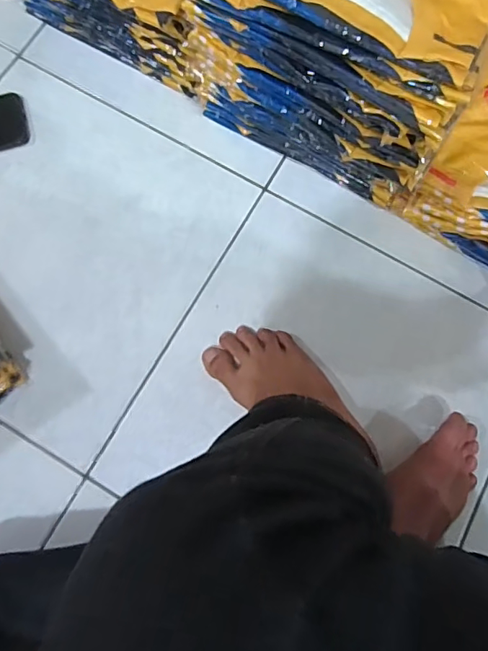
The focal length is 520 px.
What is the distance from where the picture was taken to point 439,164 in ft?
1.887

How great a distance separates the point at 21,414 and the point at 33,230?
0.226 metres

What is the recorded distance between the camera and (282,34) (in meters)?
0.425

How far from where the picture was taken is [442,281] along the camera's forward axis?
64.0 centimetres

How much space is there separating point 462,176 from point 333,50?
0.817 ft

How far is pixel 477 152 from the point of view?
0.573 metres

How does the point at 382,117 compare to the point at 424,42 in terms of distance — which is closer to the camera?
the point at 424,42

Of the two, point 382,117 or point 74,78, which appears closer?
point 382,117

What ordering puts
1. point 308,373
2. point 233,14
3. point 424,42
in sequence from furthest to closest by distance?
point 308,373 > point 233,14 > point 424,42

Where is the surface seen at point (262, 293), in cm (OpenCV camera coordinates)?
(2.5, -4.4, 65.1)

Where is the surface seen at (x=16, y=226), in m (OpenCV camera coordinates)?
(-0.291, -0.131, 0.679)

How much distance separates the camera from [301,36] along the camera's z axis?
1.357ft

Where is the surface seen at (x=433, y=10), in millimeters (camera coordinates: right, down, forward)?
(164, -273, 398)

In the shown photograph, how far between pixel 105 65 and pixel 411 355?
1.860 feet

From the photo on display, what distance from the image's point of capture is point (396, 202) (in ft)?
1.995

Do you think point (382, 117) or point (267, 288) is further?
point (267, 288)

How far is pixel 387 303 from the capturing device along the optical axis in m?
0.648

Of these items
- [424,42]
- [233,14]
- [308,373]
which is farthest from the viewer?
[308,373]

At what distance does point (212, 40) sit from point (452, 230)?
13.72 inches

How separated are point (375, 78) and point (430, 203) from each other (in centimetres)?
21.3

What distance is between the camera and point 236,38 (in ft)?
1.544

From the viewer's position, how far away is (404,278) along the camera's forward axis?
0.646 meters

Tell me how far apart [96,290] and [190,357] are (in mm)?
149
